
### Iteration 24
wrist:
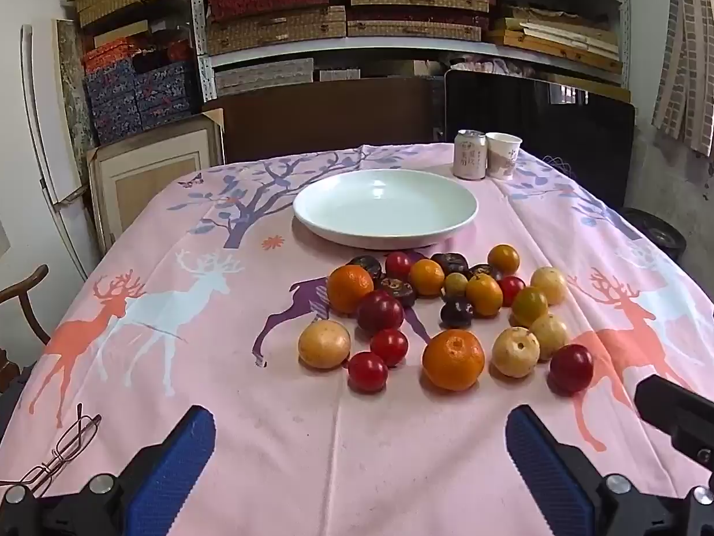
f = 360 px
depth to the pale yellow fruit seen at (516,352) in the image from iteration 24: 26 cm.

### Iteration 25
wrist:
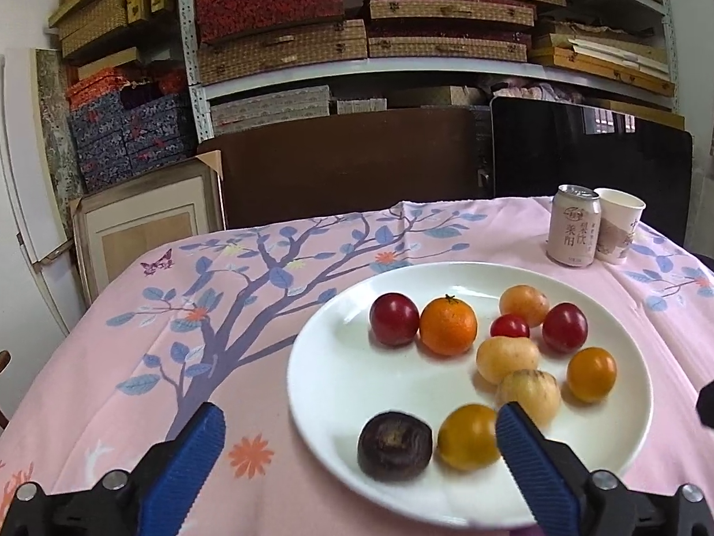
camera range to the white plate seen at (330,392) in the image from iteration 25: 24 cm.
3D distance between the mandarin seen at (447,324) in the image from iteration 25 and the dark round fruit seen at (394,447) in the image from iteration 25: 11 cm.
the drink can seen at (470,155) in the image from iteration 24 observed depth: 60 cm.
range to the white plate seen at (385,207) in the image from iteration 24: 51 cm.
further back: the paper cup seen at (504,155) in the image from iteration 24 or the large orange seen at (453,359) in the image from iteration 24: The paper cup.
